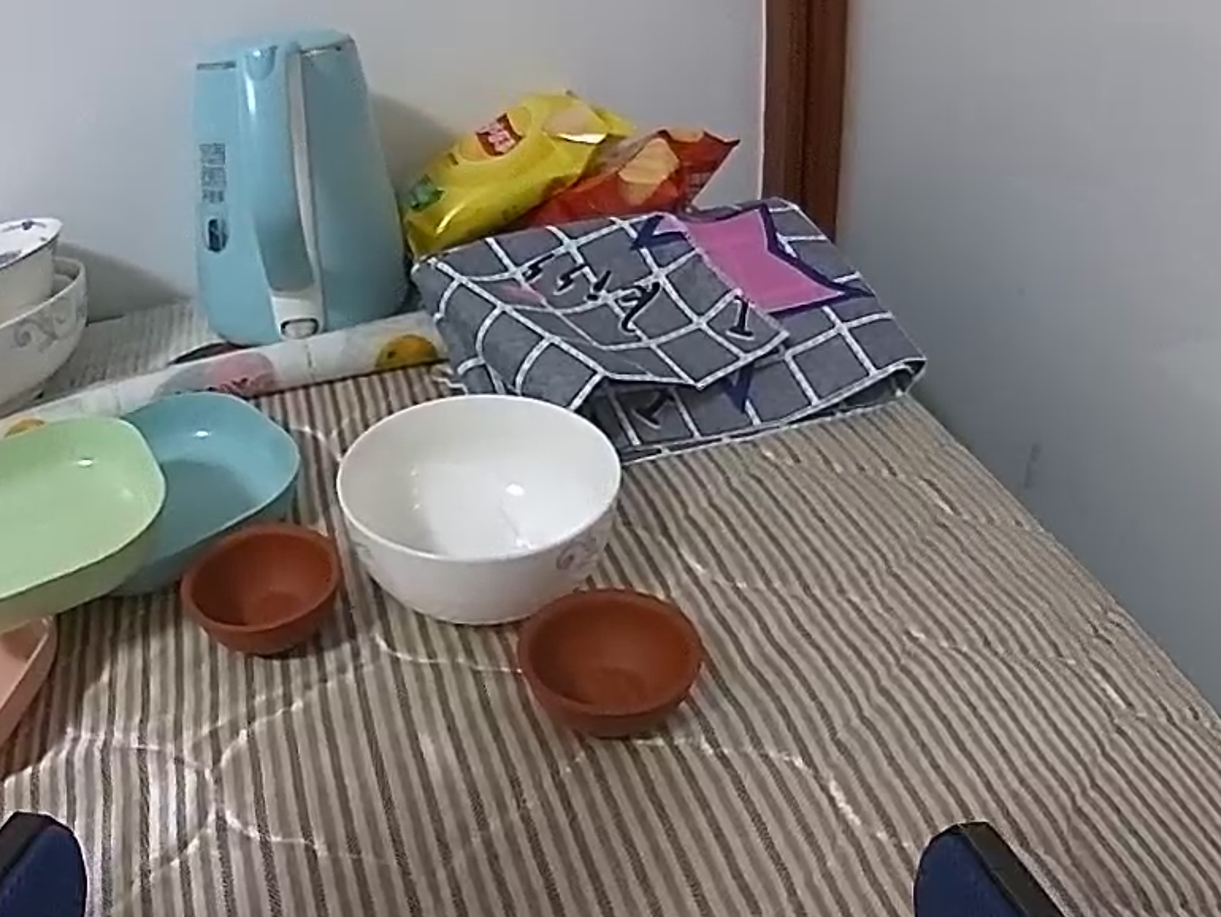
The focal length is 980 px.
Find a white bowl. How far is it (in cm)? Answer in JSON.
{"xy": [478, 505], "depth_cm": 46.2}
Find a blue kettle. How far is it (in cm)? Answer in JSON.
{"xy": [302, 234], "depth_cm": 54.4}
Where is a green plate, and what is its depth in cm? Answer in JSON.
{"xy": [27, 527], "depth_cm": 45.0}
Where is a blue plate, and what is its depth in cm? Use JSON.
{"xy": [230, 462], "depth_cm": 52.6}
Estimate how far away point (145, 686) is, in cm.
41.1
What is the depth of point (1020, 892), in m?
0.089
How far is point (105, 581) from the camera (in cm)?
39.5
